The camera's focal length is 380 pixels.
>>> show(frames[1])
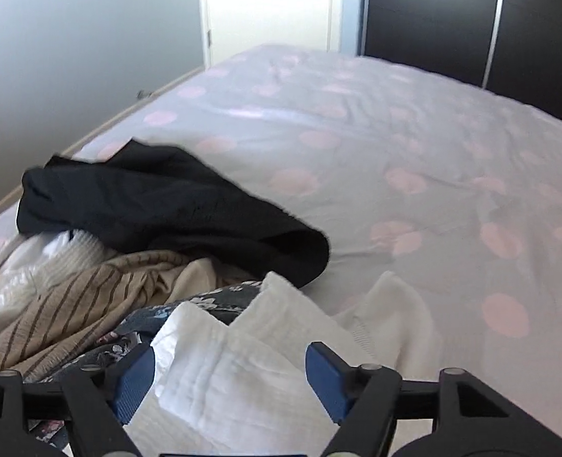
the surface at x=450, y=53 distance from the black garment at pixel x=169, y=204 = 202.8 cm.
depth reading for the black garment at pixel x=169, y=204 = 37.6 cm.
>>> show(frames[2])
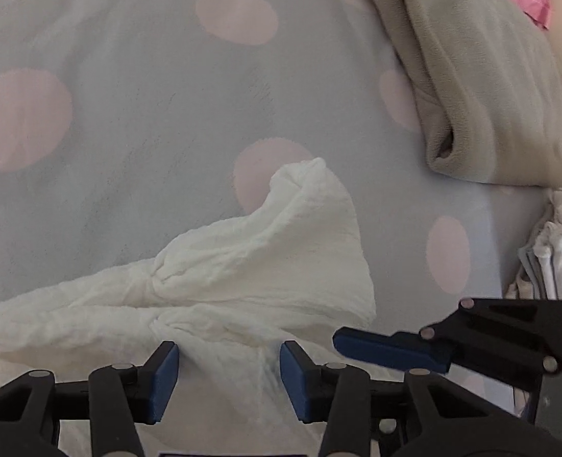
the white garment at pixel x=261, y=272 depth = 18.0 cm.
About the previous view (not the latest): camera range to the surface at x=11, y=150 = 117.2 cm.
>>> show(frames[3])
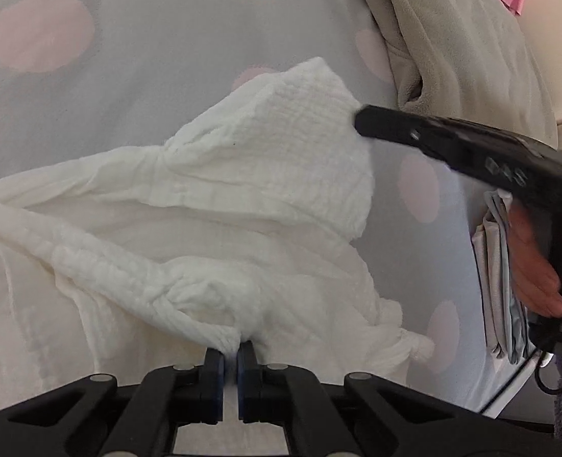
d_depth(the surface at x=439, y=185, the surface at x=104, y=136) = 18.9 cm.
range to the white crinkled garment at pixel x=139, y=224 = 18.7 cm.
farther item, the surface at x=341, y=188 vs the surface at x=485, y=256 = The surface at x=485, y=256.
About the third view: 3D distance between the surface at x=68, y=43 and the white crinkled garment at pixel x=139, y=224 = 13.7 cm.
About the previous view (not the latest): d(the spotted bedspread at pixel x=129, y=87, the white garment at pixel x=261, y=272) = 14.3 cm.
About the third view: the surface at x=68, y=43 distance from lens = 20.1 cm.
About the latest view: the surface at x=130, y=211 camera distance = 18.6 cm.
